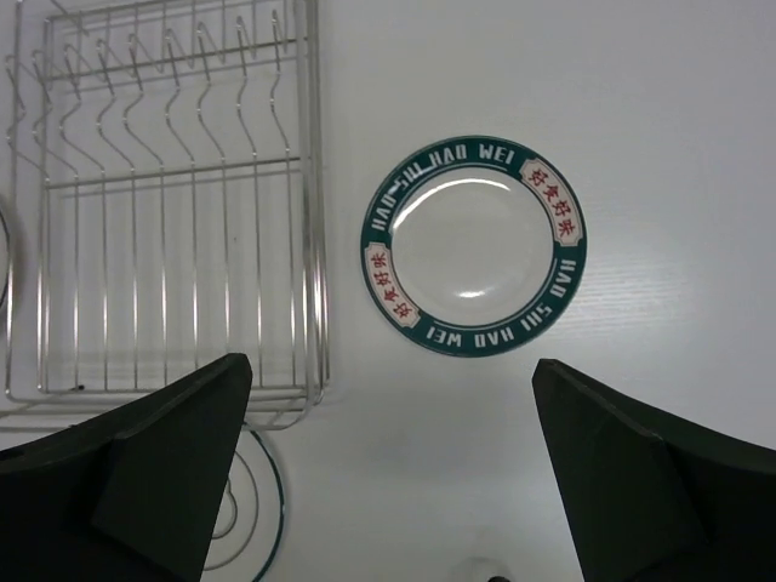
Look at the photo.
What's the plate near (475, 233)'s width?
a. 26.5 cm
b. 18.4 cm
c. 55.0 cm
d. 38.2 cm
b. 18.4 cm
What depth would a depth sensor at the camera report for the plate near (475, 233)?
a. 136.4 cm
b. 39.8 cm
c. 73.7 cm
b. 39.8 cm
